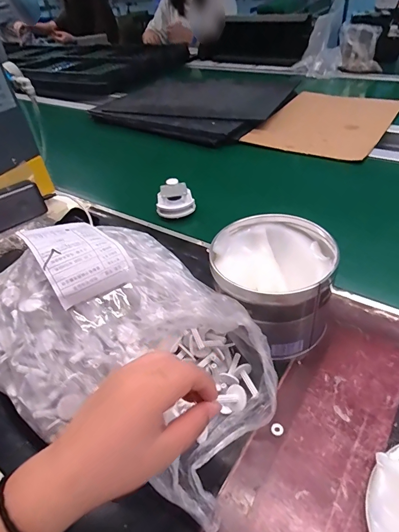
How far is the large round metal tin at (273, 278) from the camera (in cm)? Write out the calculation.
Edge pixels: (275, 213), (275, 360)
Actual span ≈ 16.3 cm
Apparent span = 360 − 213 = 147 px
Focal length ≈ 350 px
Distance from the camera = focal length × actual span ÷ apparent span = 350 × 16.3 ÷ 147 = 38.8 cm
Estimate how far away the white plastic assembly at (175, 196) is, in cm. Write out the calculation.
Edge pixels: (174, 178), (174, 219)
Actual span ≈ 7.2 cm
Apparent span = 219 − 178 = 41 px
Distance from the camera = focal length × actual span ÷ apparent span = 350 × 7.2 ÷ 41 = 61.5 cm
